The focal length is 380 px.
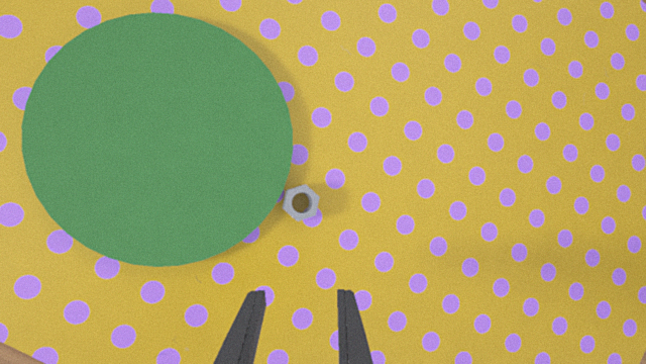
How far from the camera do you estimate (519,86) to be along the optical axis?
18.1 centimetres

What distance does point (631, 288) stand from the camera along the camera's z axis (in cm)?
19.2

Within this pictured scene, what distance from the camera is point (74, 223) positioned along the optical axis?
0.135 metres

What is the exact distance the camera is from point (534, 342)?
0.179m

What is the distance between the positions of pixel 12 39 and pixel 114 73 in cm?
3.7

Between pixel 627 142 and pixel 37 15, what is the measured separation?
26.7 cm

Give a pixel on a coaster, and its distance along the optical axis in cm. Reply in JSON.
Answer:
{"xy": [156, 140], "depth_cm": 14.2}

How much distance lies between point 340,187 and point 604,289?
0.143 meters

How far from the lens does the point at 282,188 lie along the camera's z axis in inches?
5.97

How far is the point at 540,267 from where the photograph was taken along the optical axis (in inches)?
7.12

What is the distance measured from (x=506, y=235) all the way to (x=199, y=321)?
0.139 metres

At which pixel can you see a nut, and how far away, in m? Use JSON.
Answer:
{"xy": [311, 206], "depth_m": 0.151}

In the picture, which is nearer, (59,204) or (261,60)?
(59,204)

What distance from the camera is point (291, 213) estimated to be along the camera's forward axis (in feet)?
0.490

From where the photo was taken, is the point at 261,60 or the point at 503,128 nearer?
the point at 261,60

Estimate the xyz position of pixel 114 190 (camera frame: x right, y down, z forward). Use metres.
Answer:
(-0.076, 0.003, 0.139)

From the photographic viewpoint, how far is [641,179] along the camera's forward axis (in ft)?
0.640

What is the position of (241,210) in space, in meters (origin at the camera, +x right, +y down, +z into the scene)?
(-0.032, 0.011, 0.148)
